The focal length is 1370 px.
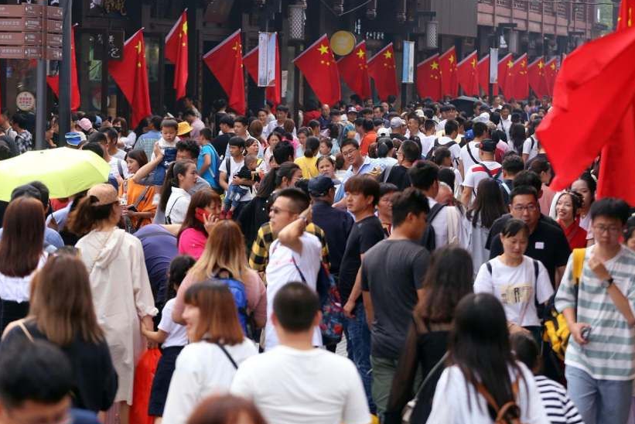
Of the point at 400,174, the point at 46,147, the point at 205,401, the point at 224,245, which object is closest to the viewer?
the point at 205,401

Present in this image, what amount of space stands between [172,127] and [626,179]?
6551mm

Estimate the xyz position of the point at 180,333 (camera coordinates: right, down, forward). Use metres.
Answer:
(-0.74, 0.65, 7.34)

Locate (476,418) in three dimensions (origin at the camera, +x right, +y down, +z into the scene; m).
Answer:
(0.56, 0.73, 4.82)

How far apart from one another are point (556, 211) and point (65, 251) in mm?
4325

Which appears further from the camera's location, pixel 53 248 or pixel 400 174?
pixel 400 174

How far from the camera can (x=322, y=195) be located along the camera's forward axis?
377 inches

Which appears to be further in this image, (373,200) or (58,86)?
(58,86)

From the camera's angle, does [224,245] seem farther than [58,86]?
No

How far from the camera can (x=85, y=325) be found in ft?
17.9

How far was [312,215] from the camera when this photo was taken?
30.9 feet

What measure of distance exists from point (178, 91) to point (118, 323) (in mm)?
14672

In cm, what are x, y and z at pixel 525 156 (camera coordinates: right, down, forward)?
(280, -74, 1849)

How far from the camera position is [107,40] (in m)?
23.7

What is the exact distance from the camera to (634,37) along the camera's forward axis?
648 centimetres

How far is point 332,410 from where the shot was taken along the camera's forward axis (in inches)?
192

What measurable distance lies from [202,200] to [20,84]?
14.0 metres

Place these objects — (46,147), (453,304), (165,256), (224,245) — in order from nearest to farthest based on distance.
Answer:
1. (453,304)
2. (224,245)
3. (165,256)
4. (46,147)

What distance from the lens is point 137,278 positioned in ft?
25.1

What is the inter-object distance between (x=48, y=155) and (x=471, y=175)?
407 centimetres

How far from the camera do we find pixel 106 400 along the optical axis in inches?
214

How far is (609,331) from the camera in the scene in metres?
7.15

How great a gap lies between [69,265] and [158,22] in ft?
68.3
